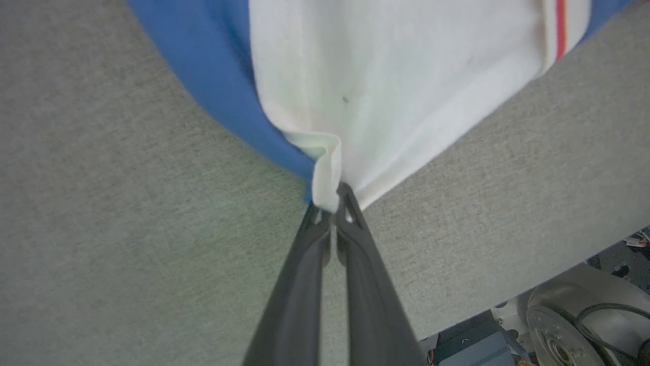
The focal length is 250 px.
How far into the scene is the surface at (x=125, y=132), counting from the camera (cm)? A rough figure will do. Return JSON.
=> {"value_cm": 10}
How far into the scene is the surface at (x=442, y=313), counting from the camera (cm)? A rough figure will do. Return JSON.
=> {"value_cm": 13}
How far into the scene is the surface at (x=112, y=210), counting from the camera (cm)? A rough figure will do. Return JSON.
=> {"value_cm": 10}
